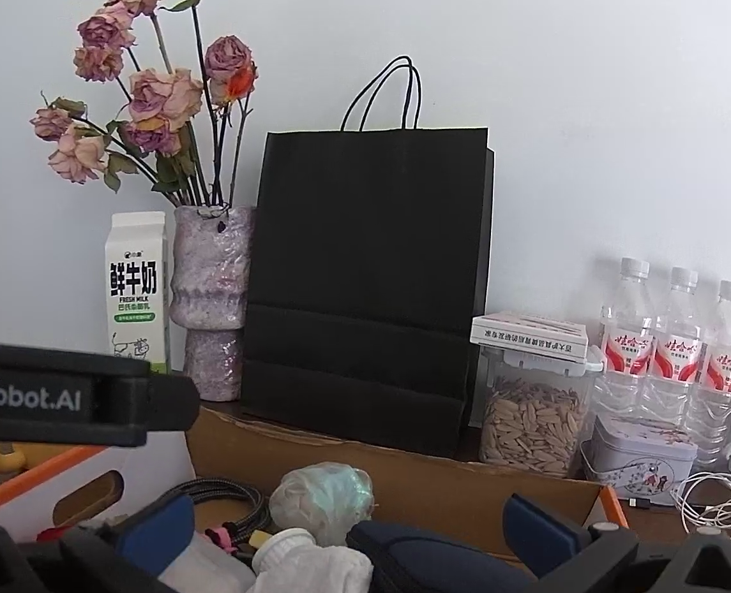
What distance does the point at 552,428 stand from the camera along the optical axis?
1.339 feet

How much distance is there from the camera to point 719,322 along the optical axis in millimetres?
418

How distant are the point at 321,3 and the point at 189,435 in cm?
58.0

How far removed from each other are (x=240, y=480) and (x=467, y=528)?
0.575 feet

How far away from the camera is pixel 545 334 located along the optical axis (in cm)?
35.9

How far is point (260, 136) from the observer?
62.1cm

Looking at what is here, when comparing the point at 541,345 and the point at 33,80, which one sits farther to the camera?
the point at 33,80

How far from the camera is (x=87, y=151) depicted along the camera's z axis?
0.465 m

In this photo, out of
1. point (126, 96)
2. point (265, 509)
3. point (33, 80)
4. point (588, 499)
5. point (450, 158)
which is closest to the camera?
point (588, 499)

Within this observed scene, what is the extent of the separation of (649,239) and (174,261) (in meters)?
0.555

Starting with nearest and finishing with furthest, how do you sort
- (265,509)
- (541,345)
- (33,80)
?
(265,509) < (541,345) < (33,80)

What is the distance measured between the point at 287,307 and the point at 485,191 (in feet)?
0.781

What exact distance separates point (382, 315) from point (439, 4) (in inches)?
16.33

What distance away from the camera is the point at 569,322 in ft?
1.680

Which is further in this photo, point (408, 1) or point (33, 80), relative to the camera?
point (33, 80)

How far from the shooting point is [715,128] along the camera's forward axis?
0.429m

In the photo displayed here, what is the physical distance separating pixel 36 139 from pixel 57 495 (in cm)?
91.9

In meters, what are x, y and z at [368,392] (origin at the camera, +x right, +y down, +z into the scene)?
(0.003, 0.097, 0.477)

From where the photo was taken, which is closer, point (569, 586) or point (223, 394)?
point (569, 586)

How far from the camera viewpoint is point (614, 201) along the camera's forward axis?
48.3 cm

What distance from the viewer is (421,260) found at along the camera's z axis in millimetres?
451

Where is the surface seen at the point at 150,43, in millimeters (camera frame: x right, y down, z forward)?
(-356, -455, 676)

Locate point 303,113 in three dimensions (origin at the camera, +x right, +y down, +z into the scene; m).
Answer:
(-0.079, -0.247, 0.599)
